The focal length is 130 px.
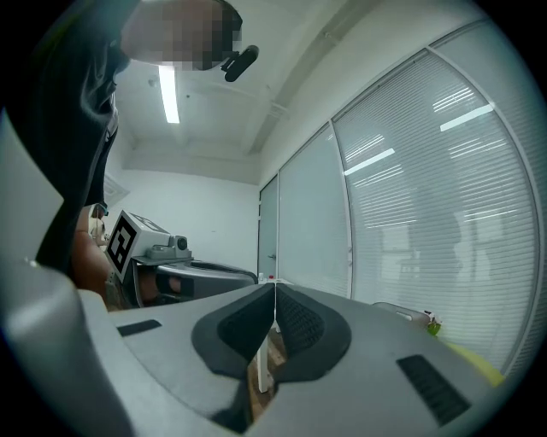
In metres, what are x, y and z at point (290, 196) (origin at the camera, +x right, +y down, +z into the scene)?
(0.194, -0.271, 1.592)

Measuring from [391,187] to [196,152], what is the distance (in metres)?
3.238

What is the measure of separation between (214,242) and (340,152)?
2364mm

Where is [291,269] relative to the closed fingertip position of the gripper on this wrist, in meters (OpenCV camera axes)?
(0.201, 0.525, 1.287)

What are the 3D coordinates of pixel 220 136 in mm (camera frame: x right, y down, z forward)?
(-1166, -1787, 2401)

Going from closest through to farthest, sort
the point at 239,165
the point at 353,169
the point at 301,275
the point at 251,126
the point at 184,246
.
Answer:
1. the point at 184,246
2. the point at 353,169
3. the point at 301,275
4. the point at 251,126
5. the point at 239,165

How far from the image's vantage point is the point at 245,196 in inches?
104.66

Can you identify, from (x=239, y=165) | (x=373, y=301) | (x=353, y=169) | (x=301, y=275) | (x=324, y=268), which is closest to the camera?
(x=373, y=301)

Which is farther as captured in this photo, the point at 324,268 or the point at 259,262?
the point at 259,262

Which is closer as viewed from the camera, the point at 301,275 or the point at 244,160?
the point at 301,275

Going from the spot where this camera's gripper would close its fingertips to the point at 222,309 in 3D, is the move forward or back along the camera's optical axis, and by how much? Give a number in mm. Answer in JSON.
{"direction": "back", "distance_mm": 48}

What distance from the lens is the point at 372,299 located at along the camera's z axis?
59.8 cm

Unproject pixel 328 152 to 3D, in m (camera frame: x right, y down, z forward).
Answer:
(0.492, -0.603, 1.051)

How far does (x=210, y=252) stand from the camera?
221.0cm

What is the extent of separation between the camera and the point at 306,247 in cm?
122.0

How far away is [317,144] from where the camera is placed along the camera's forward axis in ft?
3.896

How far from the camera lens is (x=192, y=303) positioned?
59mm

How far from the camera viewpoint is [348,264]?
787mm

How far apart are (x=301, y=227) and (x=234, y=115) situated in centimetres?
234.5

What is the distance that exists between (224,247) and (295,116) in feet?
8.286

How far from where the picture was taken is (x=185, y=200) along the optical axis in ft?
7.153

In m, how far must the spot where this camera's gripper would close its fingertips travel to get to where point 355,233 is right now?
0.879

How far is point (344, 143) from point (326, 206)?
552mm

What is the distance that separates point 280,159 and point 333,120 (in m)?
1.053

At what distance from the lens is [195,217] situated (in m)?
2.206

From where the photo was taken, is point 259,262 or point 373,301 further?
point 259,262

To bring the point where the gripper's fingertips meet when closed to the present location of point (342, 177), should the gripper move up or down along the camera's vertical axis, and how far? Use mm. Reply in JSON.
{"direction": "up", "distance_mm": 370}
